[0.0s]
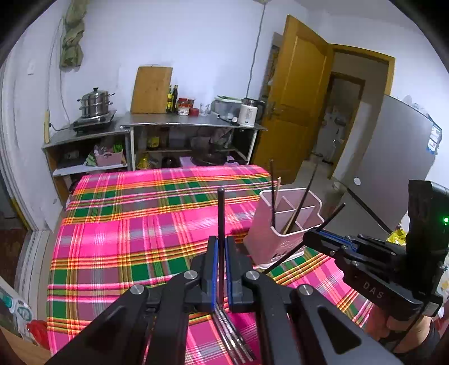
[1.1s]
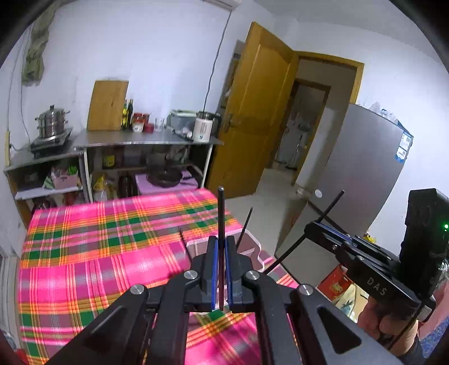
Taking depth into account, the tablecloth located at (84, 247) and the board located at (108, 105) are one hundred twenty-seven centimetres apart.
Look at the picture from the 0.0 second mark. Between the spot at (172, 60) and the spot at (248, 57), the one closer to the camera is the spot at (172, 60).
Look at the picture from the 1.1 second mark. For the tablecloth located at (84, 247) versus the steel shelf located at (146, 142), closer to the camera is the tablecloth.
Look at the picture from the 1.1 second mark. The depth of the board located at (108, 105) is one hundred four centimetres.
